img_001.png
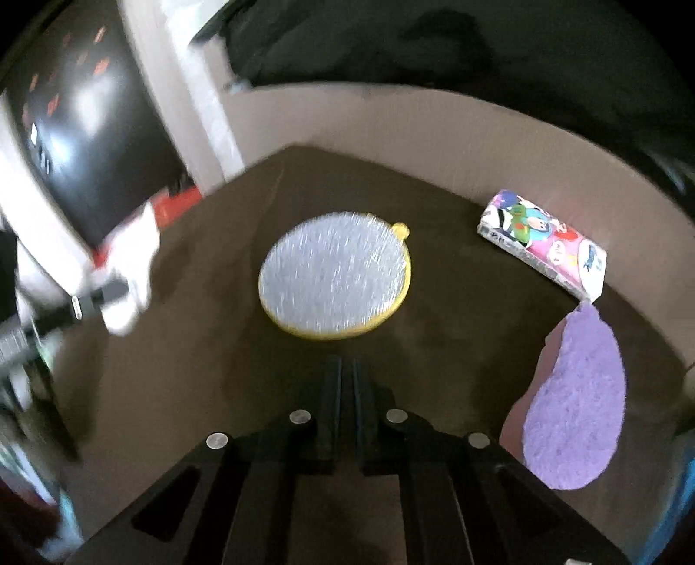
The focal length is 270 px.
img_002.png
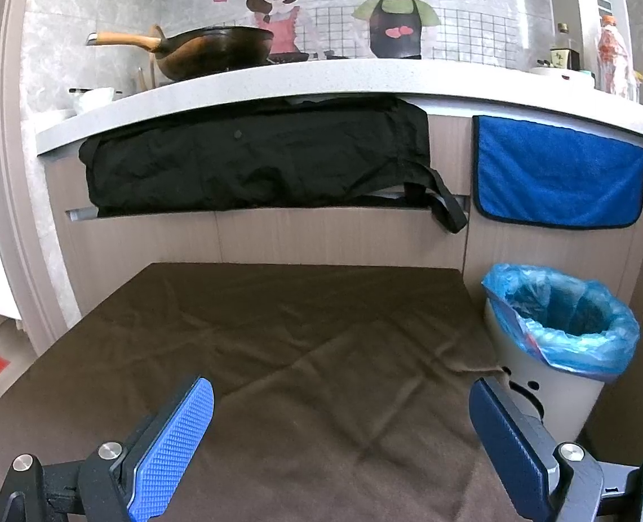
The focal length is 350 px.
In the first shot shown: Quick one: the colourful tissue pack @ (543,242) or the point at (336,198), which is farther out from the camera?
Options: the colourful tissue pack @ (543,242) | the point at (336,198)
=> the point at (336,198)
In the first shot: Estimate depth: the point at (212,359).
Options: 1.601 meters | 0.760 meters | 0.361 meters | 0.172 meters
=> 0.172 meters
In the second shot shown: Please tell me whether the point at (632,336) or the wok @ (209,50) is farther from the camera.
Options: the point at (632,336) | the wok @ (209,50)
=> the wok @ (209,50)
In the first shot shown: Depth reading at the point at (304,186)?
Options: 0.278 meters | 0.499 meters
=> 0.278 meters
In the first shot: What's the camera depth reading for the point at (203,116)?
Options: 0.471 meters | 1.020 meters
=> 0.471 meters
